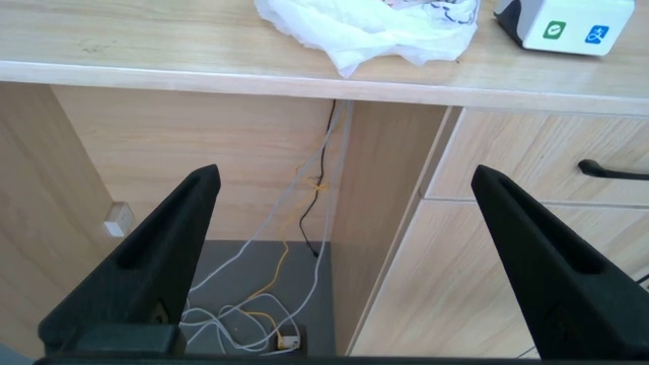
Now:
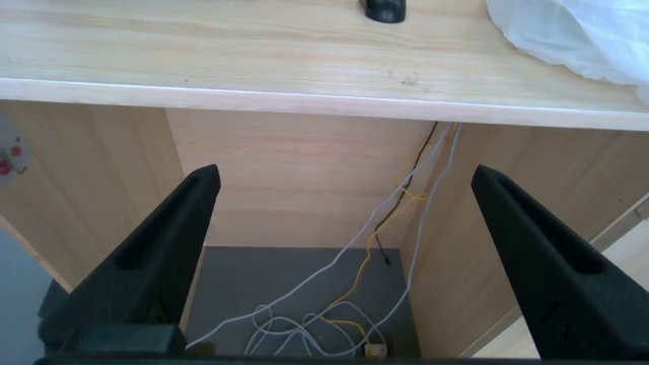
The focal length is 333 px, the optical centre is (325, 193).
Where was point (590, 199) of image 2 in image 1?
[400, 180]
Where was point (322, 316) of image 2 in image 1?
[240, 308]
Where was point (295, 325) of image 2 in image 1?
[210, 317]
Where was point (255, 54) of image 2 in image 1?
out of view
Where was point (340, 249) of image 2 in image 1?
[269, 242]
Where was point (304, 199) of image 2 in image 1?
hidden
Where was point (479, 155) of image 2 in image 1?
[358, 143]
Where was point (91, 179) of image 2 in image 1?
out of view
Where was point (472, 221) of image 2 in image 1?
[355, 210]
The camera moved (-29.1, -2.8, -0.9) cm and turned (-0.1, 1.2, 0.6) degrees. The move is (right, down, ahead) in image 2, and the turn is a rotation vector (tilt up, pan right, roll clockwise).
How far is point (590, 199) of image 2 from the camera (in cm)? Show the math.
Same point in image 1: (400, 180)
Lens distortion: small
With the camera's turn undone = (400, 180) rotated by (0.1, -1.2, -0.6) degrees = (393, 179)
Shift in x = 393 − 590 = -197 px
Pixels from centre = 393 − 325 = 68 px
Depth = (focal length × move right − pixels from centre × move ahead) ÷ shift = (333 × (-29.1) − 68 × (-0.9)) ÷ (-197) = (-9690.3 − (-61.2)) ÷ (-197) = -9629.1 ÷ (-197) = 48.9 cm
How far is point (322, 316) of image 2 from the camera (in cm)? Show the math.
Same point in image 1: (240, 308)
Lens distortion: small
With the camera's turn undone = (240, 308) rotated by (0.1, -1.2, -0.6) degrees = (234, 309)
Shift in x = 234 − 322 = -88 px
Pixels from centre = 234 − 325 = -91 px
Depth = (focal length × move right − pixels from centre × move ahead) ÷ shift = (333 × (-29.1) − (-91) × (-0.9)) ÷ (-88) = (-9690.3 − 81.9) ÷ (-88) = -9772.2 ÷ (-88) = 111.0 cm
